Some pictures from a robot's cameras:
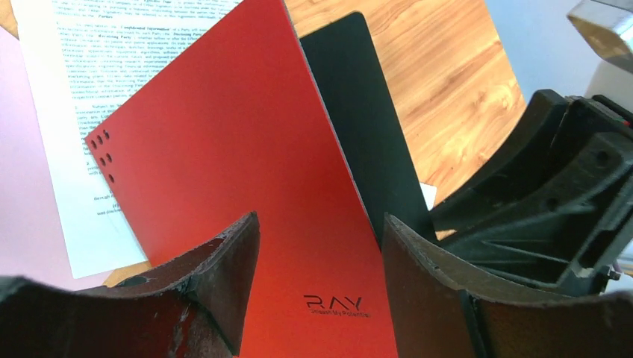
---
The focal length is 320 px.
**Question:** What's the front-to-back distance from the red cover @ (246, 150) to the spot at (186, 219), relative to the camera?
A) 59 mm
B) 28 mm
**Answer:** A

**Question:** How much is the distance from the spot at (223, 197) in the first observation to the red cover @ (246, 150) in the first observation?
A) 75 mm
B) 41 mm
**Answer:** B

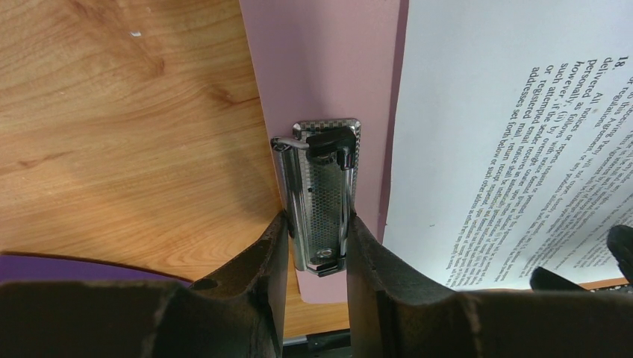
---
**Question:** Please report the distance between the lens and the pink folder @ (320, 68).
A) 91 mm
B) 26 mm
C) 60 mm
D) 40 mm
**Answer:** A

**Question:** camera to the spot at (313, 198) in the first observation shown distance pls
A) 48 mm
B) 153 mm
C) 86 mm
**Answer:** B

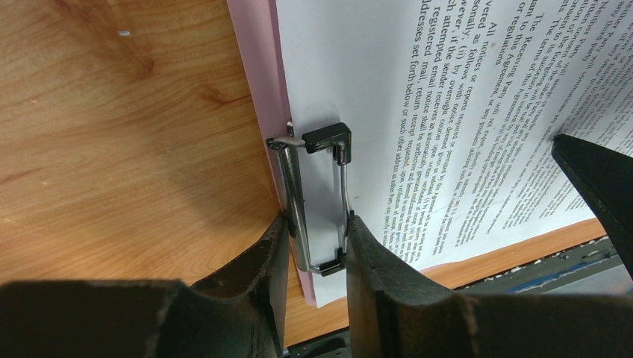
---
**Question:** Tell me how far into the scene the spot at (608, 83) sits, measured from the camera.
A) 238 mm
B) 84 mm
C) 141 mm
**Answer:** C

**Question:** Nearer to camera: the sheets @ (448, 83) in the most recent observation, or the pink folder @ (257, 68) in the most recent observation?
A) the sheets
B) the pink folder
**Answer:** B

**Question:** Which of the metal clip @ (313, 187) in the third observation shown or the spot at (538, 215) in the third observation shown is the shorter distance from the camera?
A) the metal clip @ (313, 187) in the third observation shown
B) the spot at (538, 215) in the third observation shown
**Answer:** A

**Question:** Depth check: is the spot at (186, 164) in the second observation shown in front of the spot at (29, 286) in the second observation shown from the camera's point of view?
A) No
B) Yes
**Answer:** A

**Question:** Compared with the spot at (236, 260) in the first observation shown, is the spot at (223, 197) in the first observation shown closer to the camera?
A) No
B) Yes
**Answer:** A

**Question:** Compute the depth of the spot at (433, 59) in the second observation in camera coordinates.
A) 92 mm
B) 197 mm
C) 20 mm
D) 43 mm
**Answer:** A

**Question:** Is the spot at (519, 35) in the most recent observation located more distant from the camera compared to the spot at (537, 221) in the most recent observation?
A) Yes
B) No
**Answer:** B

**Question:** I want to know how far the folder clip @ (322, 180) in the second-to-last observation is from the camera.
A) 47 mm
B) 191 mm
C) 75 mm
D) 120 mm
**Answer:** D

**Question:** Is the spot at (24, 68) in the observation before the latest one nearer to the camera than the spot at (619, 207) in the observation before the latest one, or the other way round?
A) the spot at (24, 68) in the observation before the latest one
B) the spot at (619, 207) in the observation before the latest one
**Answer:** A

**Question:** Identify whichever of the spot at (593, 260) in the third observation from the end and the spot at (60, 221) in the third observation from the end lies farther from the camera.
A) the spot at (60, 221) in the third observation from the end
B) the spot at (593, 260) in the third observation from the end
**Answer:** A

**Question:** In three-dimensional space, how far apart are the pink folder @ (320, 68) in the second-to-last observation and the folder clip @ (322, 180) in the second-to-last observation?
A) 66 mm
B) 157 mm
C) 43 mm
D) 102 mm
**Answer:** C

